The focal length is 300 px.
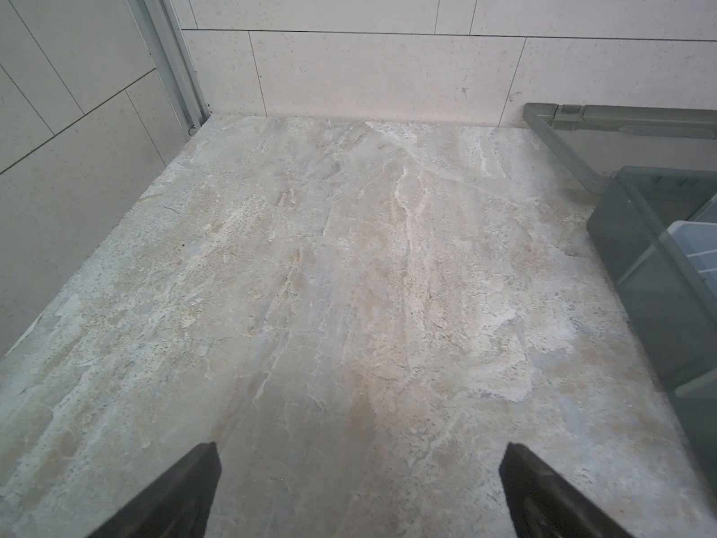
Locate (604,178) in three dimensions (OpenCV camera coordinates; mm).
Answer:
(197, -66, 243)

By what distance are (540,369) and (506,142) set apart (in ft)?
0.85

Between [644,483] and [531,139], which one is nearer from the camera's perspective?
[644,483]

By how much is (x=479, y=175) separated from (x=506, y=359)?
0.19 meters

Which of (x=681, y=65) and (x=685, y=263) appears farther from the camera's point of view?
(x=681, y=65)

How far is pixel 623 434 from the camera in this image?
0.486 ft

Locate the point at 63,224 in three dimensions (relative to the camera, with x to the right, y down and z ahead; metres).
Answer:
(-0.244, -0.034, 0.251)

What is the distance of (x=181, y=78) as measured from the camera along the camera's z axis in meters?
0.38

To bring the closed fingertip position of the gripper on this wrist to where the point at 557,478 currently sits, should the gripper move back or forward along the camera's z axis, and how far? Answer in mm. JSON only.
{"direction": "back", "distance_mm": 20}

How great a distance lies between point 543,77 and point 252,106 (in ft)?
1.19

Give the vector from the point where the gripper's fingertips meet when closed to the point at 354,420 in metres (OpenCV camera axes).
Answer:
(-0.002, 0.020, 0.066)

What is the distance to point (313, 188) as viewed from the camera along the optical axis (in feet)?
0.96

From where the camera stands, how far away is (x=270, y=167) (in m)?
0.32

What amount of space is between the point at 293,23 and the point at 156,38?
0.16m

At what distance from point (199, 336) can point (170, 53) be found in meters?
0.35

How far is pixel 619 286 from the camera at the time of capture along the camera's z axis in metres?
0.20

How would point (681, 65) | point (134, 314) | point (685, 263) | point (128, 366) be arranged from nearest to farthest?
1. point (685, 263)
2. point (128, 366)
3. point (134, 314)
4. point (681, 65)

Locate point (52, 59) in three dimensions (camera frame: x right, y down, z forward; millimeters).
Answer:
(-256, -163, 262)

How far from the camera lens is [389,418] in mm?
158

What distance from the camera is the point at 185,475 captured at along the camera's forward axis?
0.238 feet

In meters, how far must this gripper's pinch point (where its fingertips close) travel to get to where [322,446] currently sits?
0.07

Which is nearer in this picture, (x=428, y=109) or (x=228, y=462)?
(x=228, y=462)

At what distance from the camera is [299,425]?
6.16 inches

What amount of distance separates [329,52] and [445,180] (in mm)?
211

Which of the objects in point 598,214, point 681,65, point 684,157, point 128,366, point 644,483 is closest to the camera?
point 644,483

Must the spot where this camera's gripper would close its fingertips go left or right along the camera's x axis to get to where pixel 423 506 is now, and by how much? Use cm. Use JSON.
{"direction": "right", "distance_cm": 3.1}

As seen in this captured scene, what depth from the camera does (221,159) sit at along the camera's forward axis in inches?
13.25
